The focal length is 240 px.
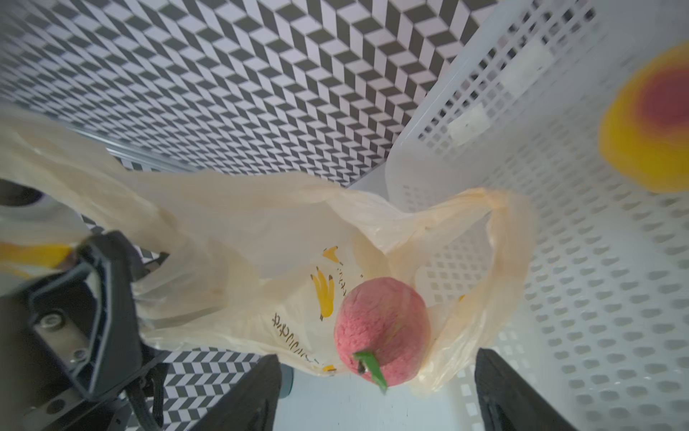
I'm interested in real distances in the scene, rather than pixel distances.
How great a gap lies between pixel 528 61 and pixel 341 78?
0.238m

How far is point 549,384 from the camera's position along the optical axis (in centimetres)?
19.2

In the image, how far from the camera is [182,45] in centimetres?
34.8

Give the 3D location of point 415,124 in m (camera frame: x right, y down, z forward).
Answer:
(0.069, -0.101, 0.268)

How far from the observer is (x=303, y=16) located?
0.947 feet

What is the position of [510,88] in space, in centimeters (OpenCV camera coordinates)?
(15.0, -11.8, 23.0)

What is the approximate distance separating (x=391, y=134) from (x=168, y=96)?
1.393 feet

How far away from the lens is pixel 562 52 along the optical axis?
20.4cm

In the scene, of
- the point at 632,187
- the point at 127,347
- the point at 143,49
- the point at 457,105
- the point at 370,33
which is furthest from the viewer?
the point at 143,49

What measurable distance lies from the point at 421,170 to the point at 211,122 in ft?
1.500

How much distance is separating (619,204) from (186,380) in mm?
864

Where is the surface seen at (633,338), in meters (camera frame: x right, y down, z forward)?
(0.192, 0.075, 0.165)

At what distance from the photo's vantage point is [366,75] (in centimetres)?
35.1

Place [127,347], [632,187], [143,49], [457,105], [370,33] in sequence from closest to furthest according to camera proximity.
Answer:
[127,347], [632,187], [457,105], [370,33], [143,49]

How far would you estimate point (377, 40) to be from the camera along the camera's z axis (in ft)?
0.987

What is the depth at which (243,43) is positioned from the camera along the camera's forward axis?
0.331 m

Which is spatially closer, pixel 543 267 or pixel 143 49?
pixel 543 267

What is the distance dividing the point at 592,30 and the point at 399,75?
0.664ft

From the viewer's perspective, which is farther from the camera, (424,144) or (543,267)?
(424,144)

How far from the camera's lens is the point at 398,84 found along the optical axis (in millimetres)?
358

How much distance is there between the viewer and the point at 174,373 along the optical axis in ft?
1.987

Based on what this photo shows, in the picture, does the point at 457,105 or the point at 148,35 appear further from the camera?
the point at 148,35

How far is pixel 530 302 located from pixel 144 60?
60.0cm
